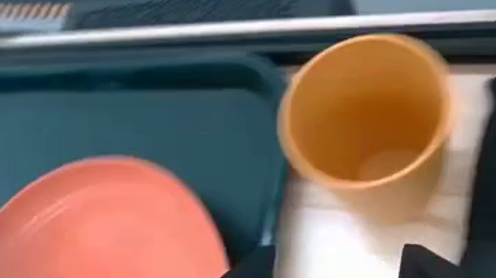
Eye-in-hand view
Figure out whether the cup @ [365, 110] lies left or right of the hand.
Right.
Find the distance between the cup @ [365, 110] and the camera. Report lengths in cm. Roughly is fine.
Approx. 28 cm.
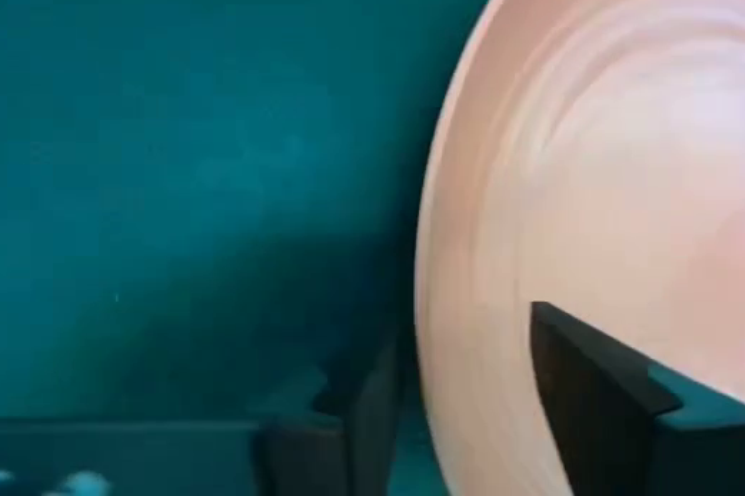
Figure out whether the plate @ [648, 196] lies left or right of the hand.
Right.
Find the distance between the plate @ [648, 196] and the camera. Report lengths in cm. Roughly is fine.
Approx. 14 cm.
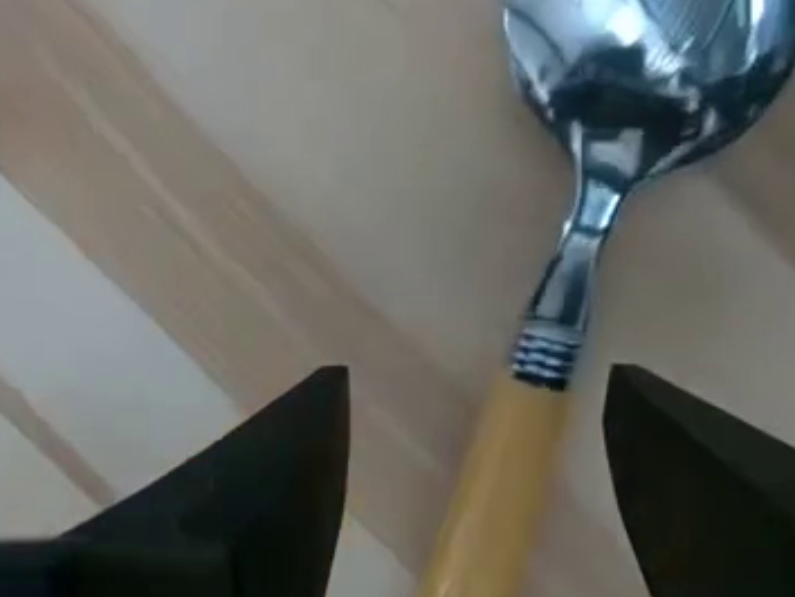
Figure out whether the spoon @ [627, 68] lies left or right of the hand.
Right.
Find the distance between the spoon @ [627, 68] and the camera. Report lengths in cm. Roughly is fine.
Approx. 10 cm.
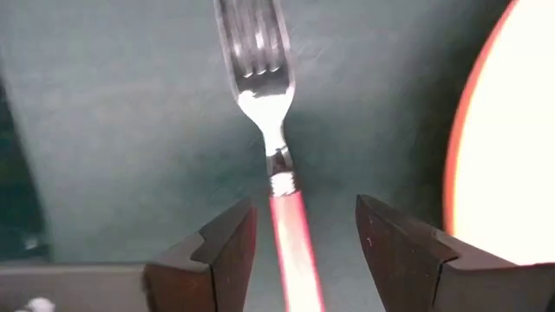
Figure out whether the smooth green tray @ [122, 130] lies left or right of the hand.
Left.
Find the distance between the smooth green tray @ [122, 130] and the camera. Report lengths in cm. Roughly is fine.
Approx. 13 cm.
